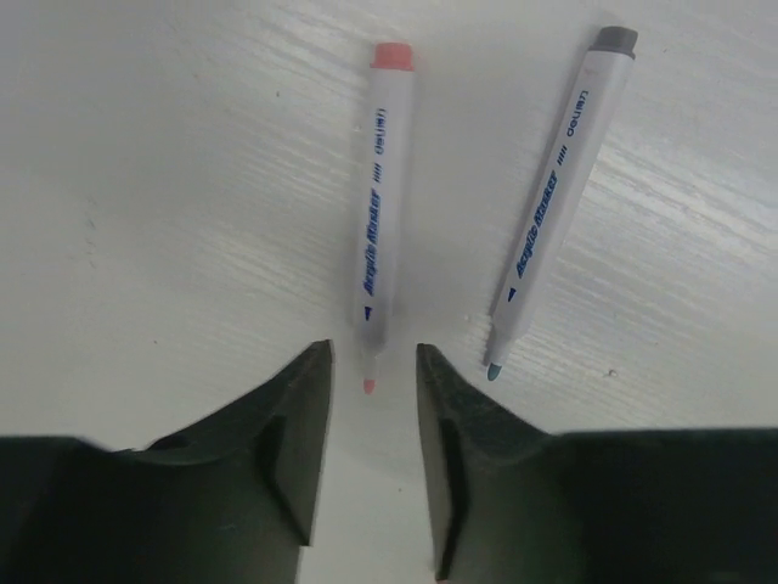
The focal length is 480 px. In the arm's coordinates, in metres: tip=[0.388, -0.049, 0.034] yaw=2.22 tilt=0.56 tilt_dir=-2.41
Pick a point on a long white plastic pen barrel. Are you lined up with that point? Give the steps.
Long white plastic pen barrel: at (605, 67)
Spot straight below the gripper: (378, 329)
Offset right in the image ≈ 0.064 m
Offset up in the image ≈ 0.081 m
Image right, in the arm's axes = (cos(yaw), sin(yaw)) = (cos(2.22), sin(2.22)) = (-0.605, 0.797)
Image up, in the arm's axes = (-sin(yaw), cos(yaw)) = (-0.797, -0.605)
Move = offset right × image right + offset up × image up = 0.064 × (-0.605, 0.797) + 0.081 × (-0.797, -0.605) = (-0.103, 0.002) m
Goal = tip + move = (0.388, -0.049) + (-0.103, 0.002) = (0.285, -0.047) m
Distance to move = √((-0.103)² + 0.002²) = 0.103 m
Lined up (within 0.02 m)? 0.103 ≥ 0.02, so no
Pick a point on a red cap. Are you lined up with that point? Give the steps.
Red cap: at (393, 55)
Spot straight below the gripper: (378, 329)
Offset right in the image ≈ 0.007 m
Offset up in the image ≈ 0.085 m
Image right, in the arm's axes = (cos(yaw), sin(yaw)) = (cos(2.22), sin(2.22)) = (-0.605, 0.797)
Image up, in the arm's axes = (-sin(yaw), cos(yaw)) = (-0.797, -0.605)
Move = offset right × image right + offset up × image up = 0.007 × (-0.605, 0.797) + 0.085 × (-0.797, -0.605) = (-0.072, -0.046) m
Goal = tip + move = (0.388, -0.049) + (-0.072, -0.046) = (0.316, -0.095) m
Distance to move = √((-0.072)² + (-0.046)²) = 0.085 m
Lined up (within 0.02 m)? 0.085 ≥ 0.02, so no
